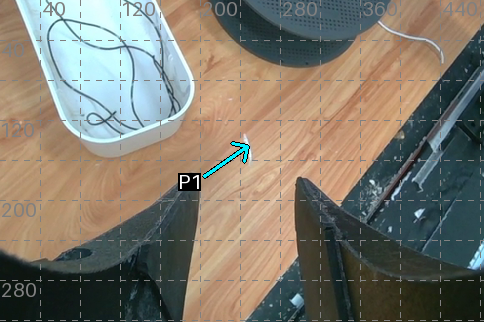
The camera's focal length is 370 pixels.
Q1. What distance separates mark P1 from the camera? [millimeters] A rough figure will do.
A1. roughly 378 millimetres

